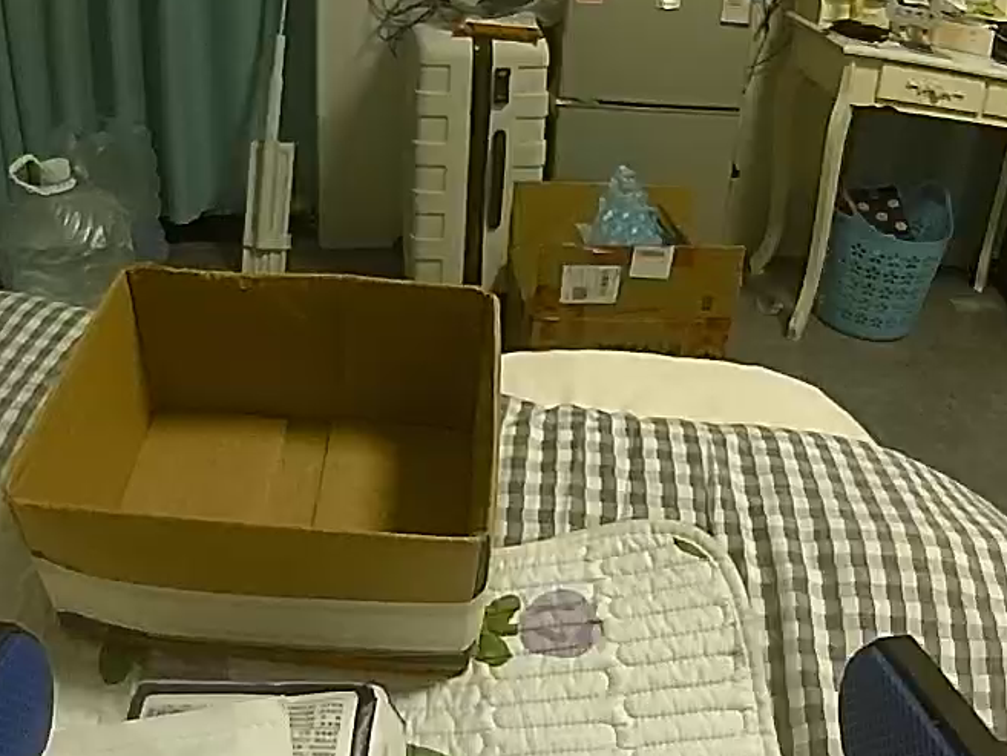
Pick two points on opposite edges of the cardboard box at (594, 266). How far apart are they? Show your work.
True size ≈ 45.8 cm
Endpoints: (507, 262), (740, 273)
Size in the image = √((740 − 507)² + (273 − 262)²) = 233 px
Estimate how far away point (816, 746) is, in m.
0.396
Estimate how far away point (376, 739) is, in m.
0.351
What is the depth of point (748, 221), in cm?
229.6
